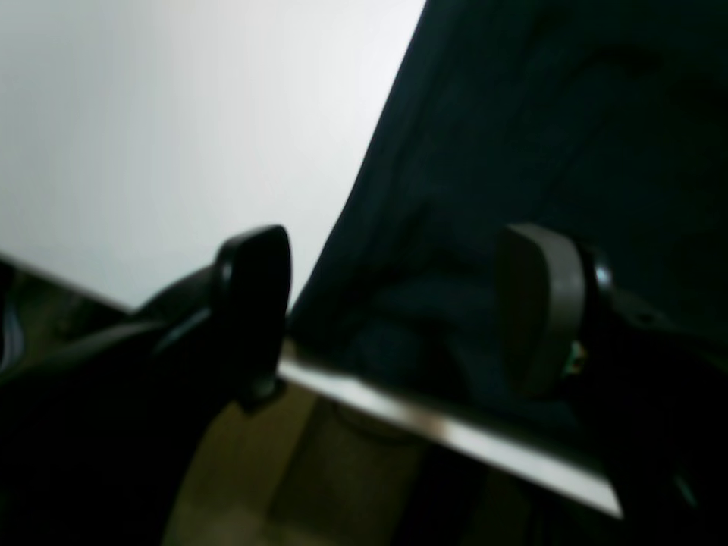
Roughly how far is the T-shirt seen at (587, 152) from the spot at (718, 24) in the actual scene? Report lengths in centimeters. Answer in a sentence.
Going straight from the T-shirt seen at (587, 152) to the spot at (718, 24) covers 9.1 centimeters.
Judging from the image, how far is the spot at (214, 157) from the spot at (205, 142)? Report lengths in centimeters. Answer in a sentence.
Taking depth into account, the spot at (214, 157) and the spot at (205, 142) are 0.7 centimeters apart.
How far is it from the spot at (476, 64) over to the spot at (255, 67)? Report lengths in centimeters. Answer in a sentence.
The vector from the spot at (476, 64) to the spot at (255, 67) has a length of 9.5 centimeters.
Estimate the true distance between the spot at (26, 106) and the spot at (324, 114). Report lengths in centimeters. Answer in a sentence.
The vector from the spot at (26, 106) to the spot at (324, 114) has a length of 12.4 centimeters.
What's the camera's distance to the T-shirt seen at (587, 152)? Report lengths in centimeters. Answer in a sentence.
From the viewpoint of this photo, the T-shirt seen at (587, 152) is 16.9 centimeters away.
